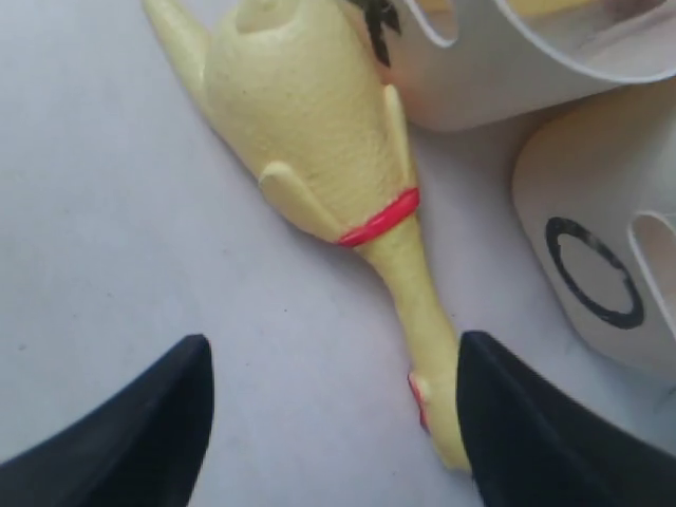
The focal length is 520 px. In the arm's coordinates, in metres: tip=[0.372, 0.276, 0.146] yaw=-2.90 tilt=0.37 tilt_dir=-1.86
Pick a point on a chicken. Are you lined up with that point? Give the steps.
Chicken: pixel (318, 117)
Going straight down, the gripper lands at: (271, 277)
Gap right in the image ≈ 0.014 m
Gap up in the image ≈ 0.077 m
Image right, in the arm's axes = (cos(yaw), sin(yaw)) = (cos(-2.90), sin(-2.90)) = (-0.971, -0.239)
Image up, in the arm's axes = (-sin(yaw), cos(yaw)) = (0.239, -0.971)
Move = gap right × image right + gap up × image up = 0.014 × (-0.971, -0.239) + 0.077 × (0.239, -0.971) = (0.005, -0.078) m
Target = tip + move = (0.372, 0.276) + (0.005, -0.078) = (0.377, 0.198) m
Length of the move = √(0.005² + (-0.078)²) = 0.078 m
Lined up (within 0.02 m)? 0.078 ≥ 0.02, so no
